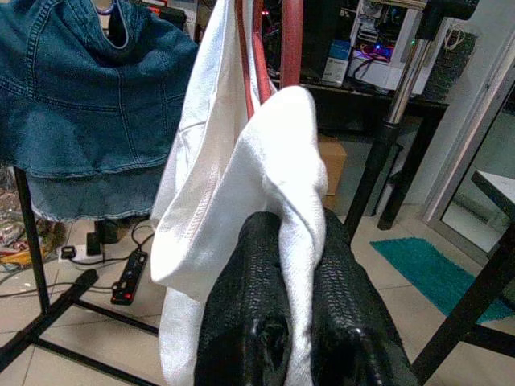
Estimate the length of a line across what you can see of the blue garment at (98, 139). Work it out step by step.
Actual span ≈ 36.4 cm
Edges: (98, 18), (98, 219)
Span in the image = 219 - 18 = 201 px
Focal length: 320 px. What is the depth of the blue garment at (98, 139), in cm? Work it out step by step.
Depth = focal length × actual span / span in the image = 320 × 36.4 / 201 = 58.0 cm
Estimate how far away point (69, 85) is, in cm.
51.3
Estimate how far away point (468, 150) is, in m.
1.542
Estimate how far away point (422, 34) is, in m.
0.415
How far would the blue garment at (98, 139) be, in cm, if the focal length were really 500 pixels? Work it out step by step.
Depth = focal length × actual span / span in the image = 500 × 36.4 / 201 = 90.5 cm
